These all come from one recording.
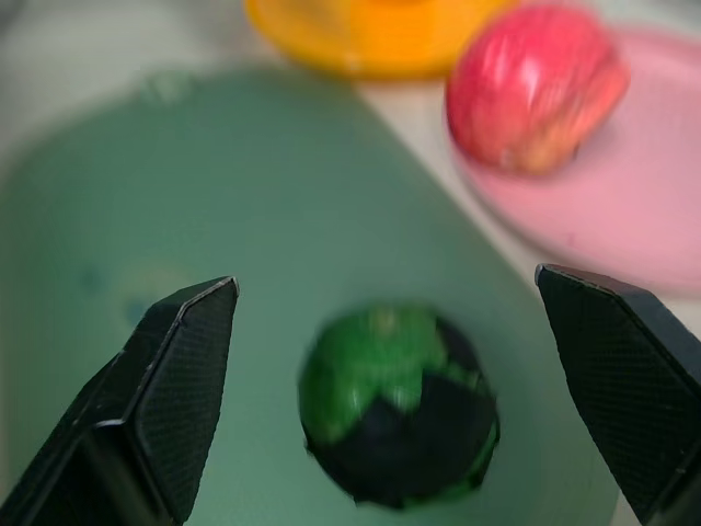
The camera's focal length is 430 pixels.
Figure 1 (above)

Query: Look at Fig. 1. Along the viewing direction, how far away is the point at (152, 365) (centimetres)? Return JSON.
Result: {"estimate_cm": 6.3}
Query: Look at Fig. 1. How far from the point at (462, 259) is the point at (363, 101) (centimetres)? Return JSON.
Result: {"estimate_cm": 12.4}
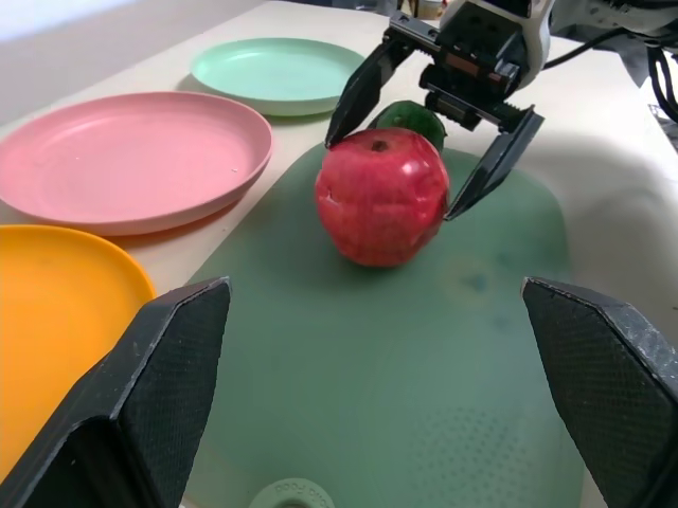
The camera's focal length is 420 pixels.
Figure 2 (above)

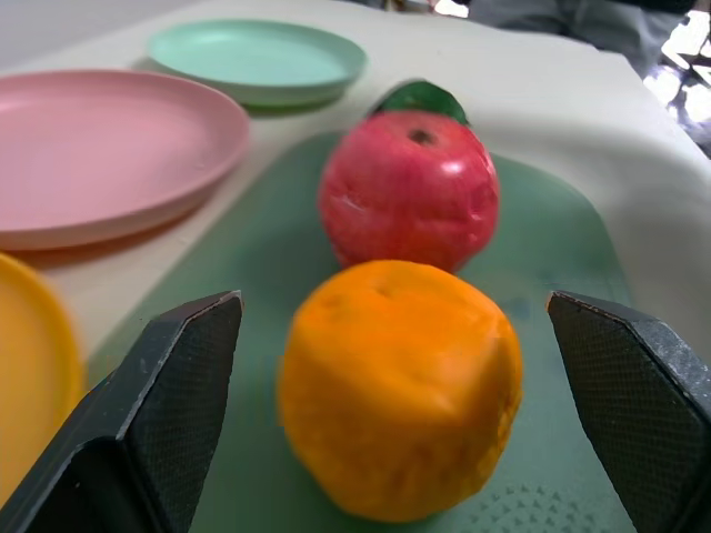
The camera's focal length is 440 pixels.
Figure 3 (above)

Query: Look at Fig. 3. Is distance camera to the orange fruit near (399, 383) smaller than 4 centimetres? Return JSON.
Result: {"estimate": false}
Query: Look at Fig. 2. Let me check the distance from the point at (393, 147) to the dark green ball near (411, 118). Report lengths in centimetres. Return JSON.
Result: {"estimate_cm": 6.9}
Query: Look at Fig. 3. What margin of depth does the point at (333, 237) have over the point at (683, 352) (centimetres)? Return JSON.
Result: {"estimate_cm": 10.5}
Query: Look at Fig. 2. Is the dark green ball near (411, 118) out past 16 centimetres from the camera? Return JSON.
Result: {"estimate": true}
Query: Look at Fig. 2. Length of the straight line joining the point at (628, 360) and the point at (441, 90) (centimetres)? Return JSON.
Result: {"estimate_cm": 21.7}
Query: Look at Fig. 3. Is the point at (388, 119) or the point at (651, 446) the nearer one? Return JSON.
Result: {"estimate": "point at (651, 446)"}
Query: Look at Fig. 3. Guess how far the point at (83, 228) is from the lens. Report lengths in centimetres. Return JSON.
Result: {"estimate_cm": 18.2}
